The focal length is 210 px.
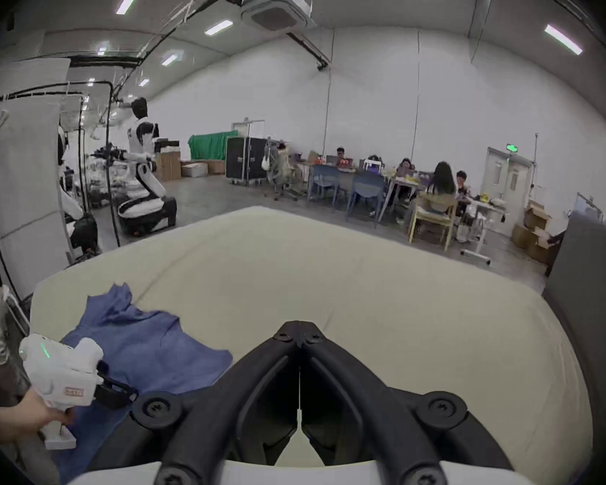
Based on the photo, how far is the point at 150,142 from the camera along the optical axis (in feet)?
5.185

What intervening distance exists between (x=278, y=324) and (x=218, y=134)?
888.4 centimetres

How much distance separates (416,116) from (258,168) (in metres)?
4.513

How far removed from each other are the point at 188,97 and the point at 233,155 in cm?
647.1

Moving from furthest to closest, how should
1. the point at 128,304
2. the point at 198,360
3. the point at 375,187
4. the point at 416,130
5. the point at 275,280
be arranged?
the point at 416,130 > the point at 375,187 > the point at 275,280 > the point at 128,304 > the point at 198,360

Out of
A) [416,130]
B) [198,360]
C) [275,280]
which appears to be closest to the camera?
[198,360]

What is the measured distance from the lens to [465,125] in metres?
3.641

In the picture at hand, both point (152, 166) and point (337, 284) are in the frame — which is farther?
point (152, 166)

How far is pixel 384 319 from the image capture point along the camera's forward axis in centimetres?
51.9

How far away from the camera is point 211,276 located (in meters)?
0.623

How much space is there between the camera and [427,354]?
40.3 cm

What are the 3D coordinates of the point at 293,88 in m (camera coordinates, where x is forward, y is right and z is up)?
(5.540, -0.284, 5.017)

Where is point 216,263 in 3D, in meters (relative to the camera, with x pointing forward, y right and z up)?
(0.702, -0.311, -0.076)

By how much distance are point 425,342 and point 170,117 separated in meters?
11.871

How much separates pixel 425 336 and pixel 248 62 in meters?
9.371

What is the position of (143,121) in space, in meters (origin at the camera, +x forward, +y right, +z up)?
(1.485, -1.671, 1.264)

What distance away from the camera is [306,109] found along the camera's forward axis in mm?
5618

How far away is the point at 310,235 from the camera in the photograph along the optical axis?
3.452 feet

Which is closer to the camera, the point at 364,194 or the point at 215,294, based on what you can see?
the point at 215,294

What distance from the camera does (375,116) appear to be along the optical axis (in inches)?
187.77

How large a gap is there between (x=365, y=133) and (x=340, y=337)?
5.879 meters

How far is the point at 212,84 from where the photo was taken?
678.1 cm
